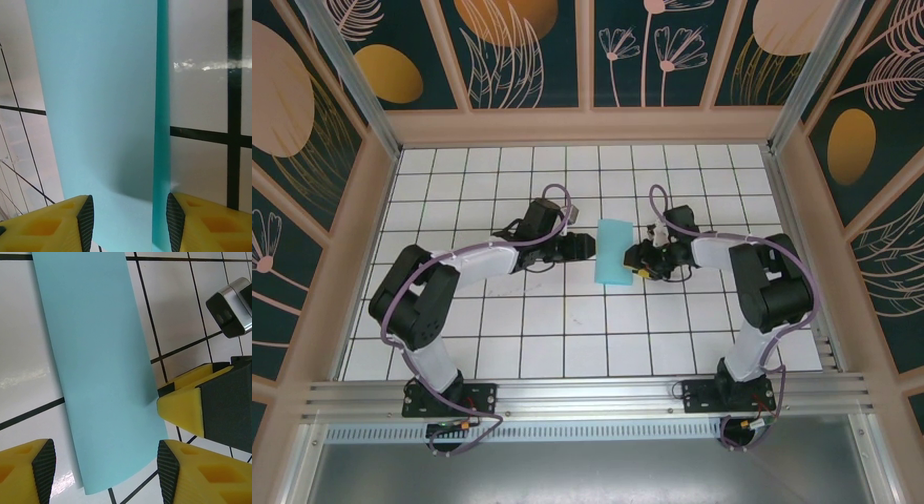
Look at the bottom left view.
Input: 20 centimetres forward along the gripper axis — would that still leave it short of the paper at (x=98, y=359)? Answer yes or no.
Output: no
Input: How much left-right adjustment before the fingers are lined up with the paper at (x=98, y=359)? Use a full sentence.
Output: Centering the tool tip on the paper at (x=98, y=359) calls for a sideways translation of 0.6 centimetres left.
